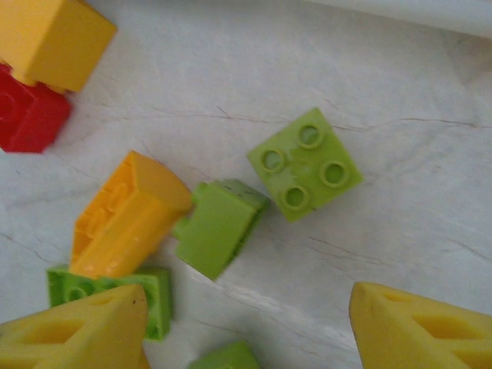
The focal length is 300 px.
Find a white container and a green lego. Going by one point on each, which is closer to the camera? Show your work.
White container: pixel (462, 15), depth ≈ 8.5 cm
Green lego: pixel (304, 167), depth ≈ 11.0 cm
Comparison: 8.5 < 11.0
Answer: white container
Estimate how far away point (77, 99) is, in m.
0.16
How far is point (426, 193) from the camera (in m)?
0.12
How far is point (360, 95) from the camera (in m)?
0.12
